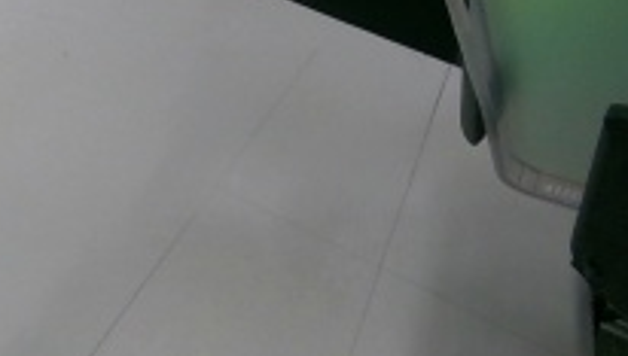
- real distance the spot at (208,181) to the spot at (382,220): 9.6 centimetres
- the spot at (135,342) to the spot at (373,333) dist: 10.8 centimetres
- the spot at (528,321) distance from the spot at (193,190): 17.9 centimetres
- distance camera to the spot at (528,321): 34.7 centimetres
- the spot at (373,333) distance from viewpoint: 30.4 centimetres
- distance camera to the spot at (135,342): 25.6 centimetres
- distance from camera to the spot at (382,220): 36.6 centimetres
